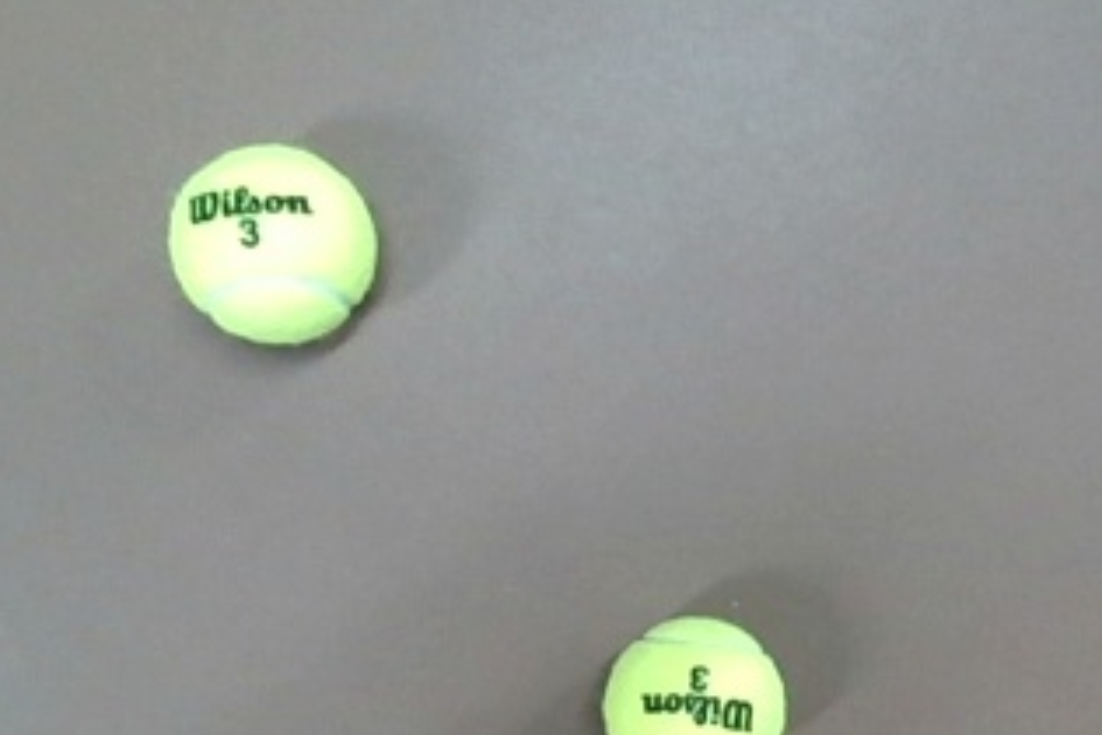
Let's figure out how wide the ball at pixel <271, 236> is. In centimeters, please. Edge to edge, the ball at pixel <271, 236> spans 6.6 cm.
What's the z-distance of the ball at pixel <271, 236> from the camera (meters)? The ball at pixel <271, 236> has a depth from the camera of 0.448 m.
